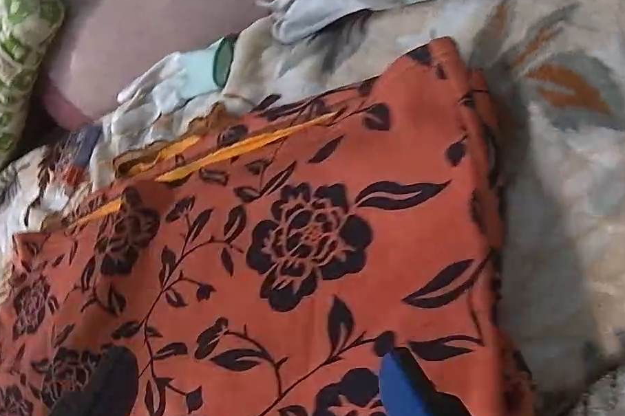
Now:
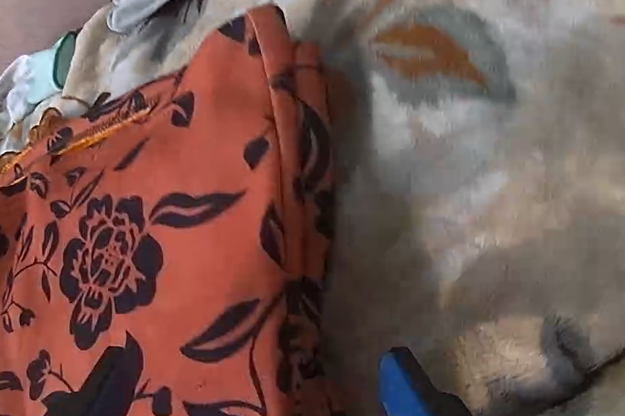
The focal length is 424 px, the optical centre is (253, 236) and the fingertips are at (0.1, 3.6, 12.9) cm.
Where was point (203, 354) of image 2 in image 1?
[425, 301]
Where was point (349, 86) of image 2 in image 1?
[510, 110]
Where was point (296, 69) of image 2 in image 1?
[473, 92]
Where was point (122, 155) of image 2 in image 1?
[315, 150]
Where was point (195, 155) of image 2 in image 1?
[396, 153]
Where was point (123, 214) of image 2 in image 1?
[324, 199]
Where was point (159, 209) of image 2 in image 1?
[366, 194]
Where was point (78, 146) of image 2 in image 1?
[255, 141]
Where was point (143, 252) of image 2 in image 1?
[350, 229]
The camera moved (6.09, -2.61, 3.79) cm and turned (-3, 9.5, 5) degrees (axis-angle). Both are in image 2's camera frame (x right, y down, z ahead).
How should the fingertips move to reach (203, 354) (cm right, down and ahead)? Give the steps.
Match in image 1: (425, 301)
Lens distortion: too large to triangulate
Depth by eye ≈ 13.5 cm
Right of the camera = (x − centre x) × depth / focal length = (203 − 253) × 13.5 / 424 = -1.6 cm
Down from the camera = (y − centre y) × depth / focal length = (354 − 236) × 13.5 / 424 = 3.8 cm
From the fingertips = (right, down, depth) − fingertips = (-1.6, 3.8, 13.5) − (0.1, 3.6, 12.9) = (-1.7, 0.2, 0.6) cm
Between the fingers? maybe
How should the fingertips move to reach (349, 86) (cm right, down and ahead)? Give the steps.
Match in image 1: (510, 110)
Lens distortion: too large to triangulate
Depth by eye ≈ 17.8 cm
Right of the camera ≈ 4.3 cm
Down from the camera ≈ -6.7 cm
From the fingertips = (right, down, depth) − fingertips = (4.3, -6.7, 17.8) − (0.1, 3.6, 12.9) = (4.2, -10.3, 4.9) cm
Between the fingers? no
